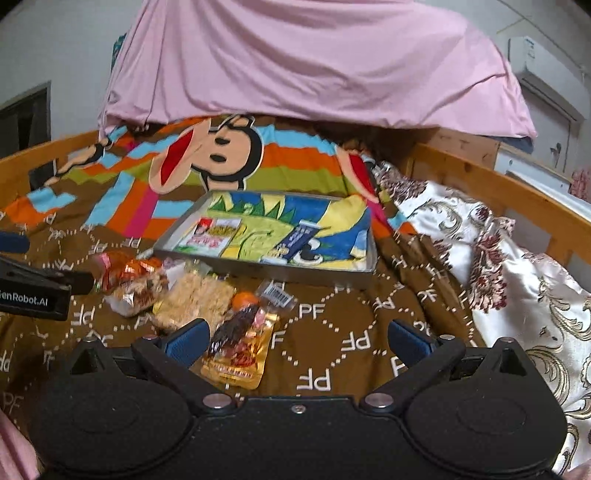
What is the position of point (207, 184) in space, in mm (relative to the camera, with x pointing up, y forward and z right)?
(173, 638, -224)

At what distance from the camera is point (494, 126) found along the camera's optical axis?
623 millimetres

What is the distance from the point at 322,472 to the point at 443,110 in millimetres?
909

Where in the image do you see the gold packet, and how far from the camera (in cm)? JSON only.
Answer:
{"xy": [240, 347], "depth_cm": 28.1}

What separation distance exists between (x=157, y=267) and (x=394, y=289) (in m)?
0.344

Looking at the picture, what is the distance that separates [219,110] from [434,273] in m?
0.795

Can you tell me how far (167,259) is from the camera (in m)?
0.414

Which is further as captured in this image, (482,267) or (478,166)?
(478,166)

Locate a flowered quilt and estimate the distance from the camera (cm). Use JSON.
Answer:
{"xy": [517, 266], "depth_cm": 29.0}

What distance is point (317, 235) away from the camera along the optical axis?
0.523 metres

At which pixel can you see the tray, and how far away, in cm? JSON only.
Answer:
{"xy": [364, 275], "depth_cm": 37.8}

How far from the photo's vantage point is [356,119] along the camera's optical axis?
2.504 ft

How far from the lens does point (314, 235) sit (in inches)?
20.45

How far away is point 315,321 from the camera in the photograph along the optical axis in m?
0.330

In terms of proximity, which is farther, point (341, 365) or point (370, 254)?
point (370, 254)

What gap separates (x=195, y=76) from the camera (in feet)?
2.639

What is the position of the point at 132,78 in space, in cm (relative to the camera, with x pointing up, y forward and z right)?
(66.9, 74.2, -62.9)

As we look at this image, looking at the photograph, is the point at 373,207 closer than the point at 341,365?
No

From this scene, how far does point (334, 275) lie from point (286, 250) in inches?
4.24

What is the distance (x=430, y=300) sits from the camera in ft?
1.062
